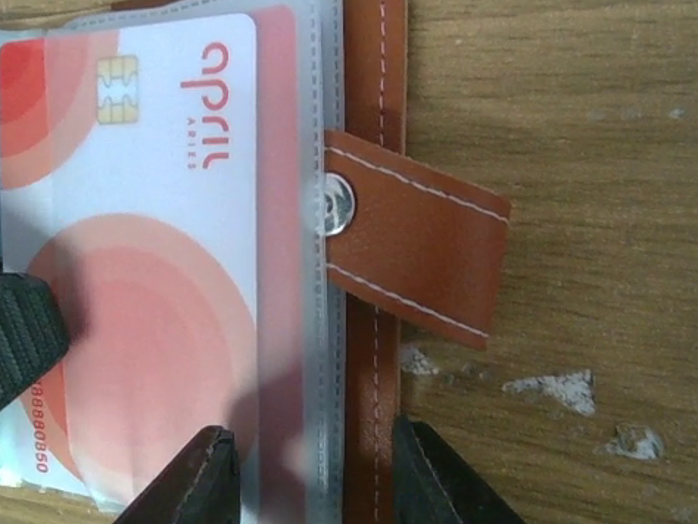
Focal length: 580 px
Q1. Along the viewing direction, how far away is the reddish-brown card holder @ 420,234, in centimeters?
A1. Around 8.3 cm

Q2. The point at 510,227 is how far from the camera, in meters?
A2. Around 0.091 m

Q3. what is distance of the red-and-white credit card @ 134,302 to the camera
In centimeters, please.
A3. Around 9.8 cm

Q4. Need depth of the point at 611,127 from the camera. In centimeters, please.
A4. Around 8.6 cm

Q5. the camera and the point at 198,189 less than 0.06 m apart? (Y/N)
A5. N

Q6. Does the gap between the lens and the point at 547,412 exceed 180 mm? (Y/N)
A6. N

